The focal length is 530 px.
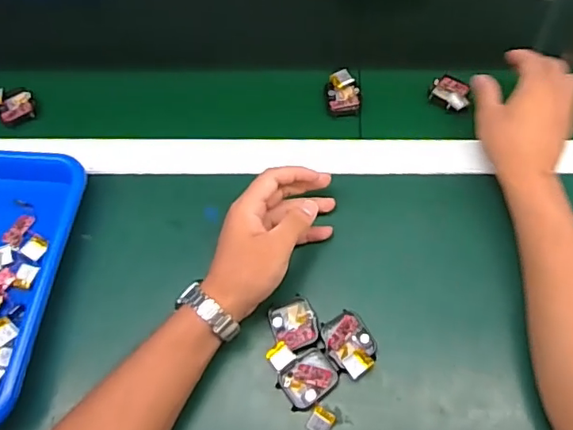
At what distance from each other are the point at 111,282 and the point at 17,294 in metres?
0.075

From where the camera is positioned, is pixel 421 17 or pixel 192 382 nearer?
pixel 192 382

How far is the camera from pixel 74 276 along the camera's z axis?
50.5 centimetres

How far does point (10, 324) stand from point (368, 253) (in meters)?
0.307

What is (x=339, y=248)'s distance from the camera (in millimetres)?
492

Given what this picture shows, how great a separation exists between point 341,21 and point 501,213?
3.437 feet

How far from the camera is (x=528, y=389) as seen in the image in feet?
1.356

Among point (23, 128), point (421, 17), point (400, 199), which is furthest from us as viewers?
point (421, 17)

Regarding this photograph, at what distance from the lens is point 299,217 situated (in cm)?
44.7

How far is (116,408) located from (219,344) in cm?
8.3

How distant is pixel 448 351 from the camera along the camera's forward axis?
0.443m

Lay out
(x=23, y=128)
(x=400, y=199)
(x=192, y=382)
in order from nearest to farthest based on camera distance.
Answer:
(x=192, y=382)
(x=400, y=199)
(x=23, y=128)

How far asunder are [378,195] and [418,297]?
10.4 cm

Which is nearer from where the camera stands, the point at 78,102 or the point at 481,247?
the point at 481,247

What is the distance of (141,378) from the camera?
40.6 cm

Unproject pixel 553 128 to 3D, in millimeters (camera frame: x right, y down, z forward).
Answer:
(232, -75, 440)

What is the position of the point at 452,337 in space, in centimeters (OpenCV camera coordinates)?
(14.3, 10.6, 44.7)

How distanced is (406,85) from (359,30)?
917mm

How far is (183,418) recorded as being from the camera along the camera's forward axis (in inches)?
16.96

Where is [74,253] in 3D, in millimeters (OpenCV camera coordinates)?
(-192, 35, 513)

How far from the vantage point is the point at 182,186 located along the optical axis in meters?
0.538

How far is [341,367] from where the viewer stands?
17.35 inches

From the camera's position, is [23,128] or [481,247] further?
[23,128]
